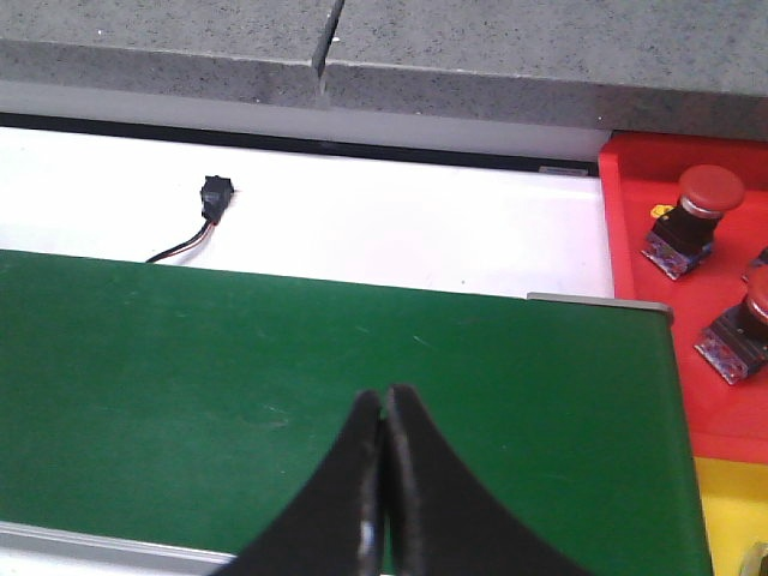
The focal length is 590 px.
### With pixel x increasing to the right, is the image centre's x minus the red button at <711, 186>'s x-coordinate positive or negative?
Negative.

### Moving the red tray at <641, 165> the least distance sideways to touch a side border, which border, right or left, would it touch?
Right.

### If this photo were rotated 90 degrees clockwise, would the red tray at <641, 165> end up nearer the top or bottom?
Bottom.

